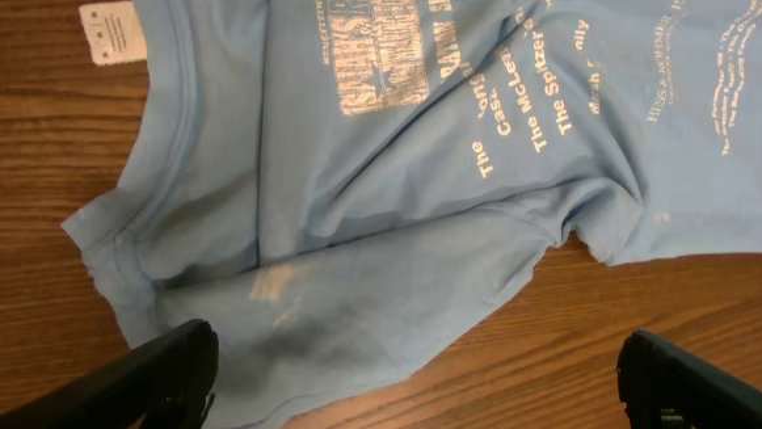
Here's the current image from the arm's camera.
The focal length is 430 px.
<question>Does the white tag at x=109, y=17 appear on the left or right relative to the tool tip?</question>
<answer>Left</answer>
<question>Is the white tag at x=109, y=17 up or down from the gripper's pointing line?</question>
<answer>Up</answer>
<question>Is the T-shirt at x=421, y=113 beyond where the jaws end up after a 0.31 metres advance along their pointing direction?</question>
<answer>No</answer>
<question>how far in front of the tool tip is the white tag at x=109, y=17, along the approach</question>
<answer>5.4 inches</answer>
